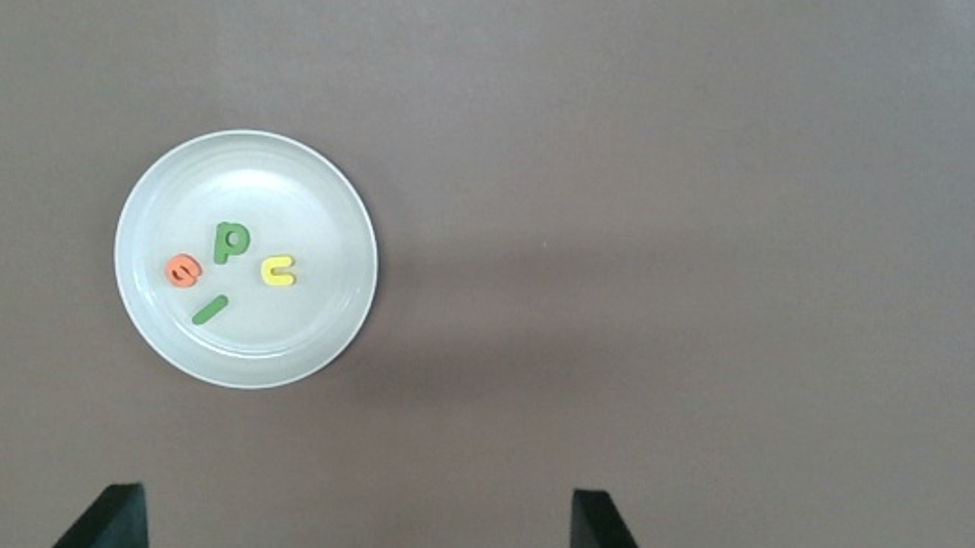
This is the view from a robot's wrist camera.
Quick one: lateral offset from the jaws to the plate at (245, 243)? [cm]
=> Left by 11.5 centimetres
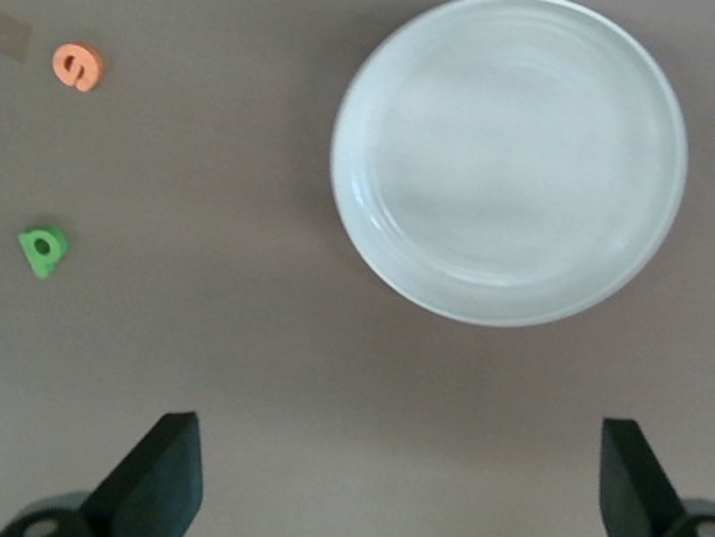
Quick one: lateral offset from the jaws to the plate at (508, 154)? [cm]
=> Right by 4.6 centimetres
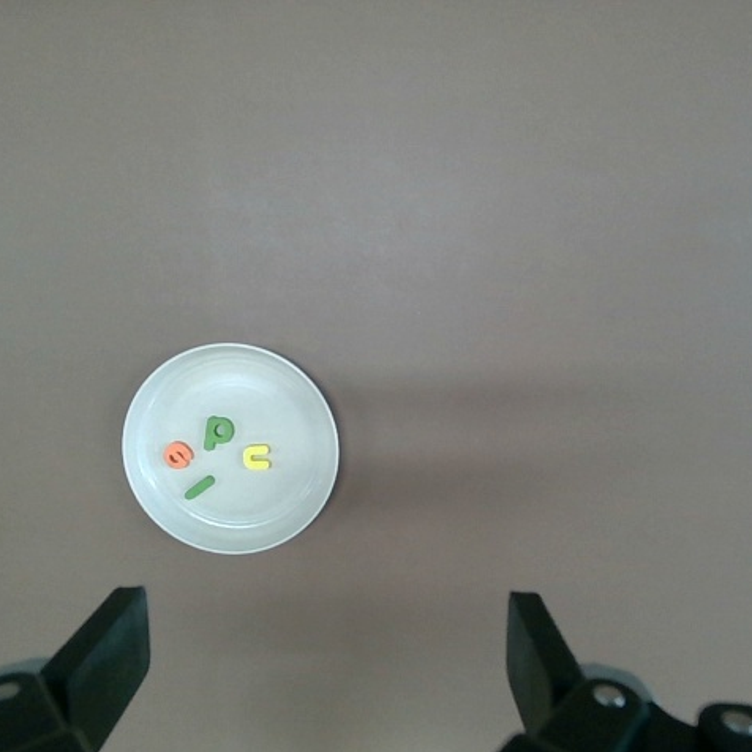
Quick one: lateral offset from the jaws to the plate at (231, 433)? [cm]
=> Left by 11.9 centimetres
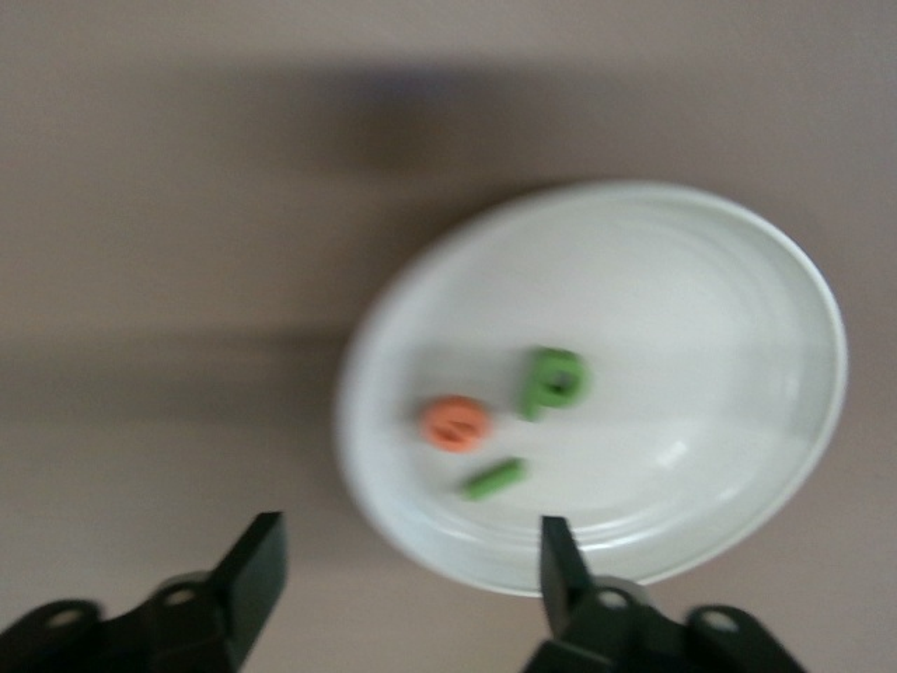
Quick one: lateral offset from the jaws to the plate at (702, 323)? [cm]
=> Right by 11.3 centimetres
